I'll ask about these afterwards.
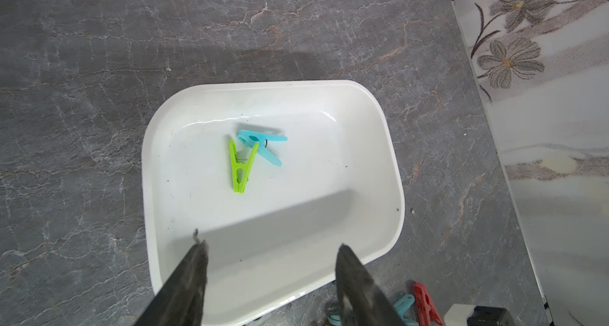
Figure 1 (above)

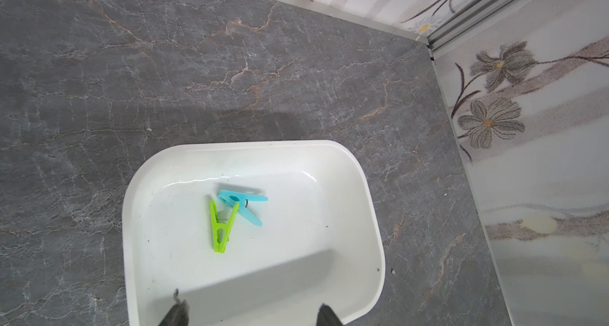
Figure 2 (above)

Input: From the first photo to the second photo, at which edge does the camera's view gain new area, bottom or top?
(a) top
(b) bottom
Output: a
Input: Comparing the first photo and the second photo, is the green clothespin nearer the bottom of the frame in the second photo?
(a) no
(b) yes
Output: b
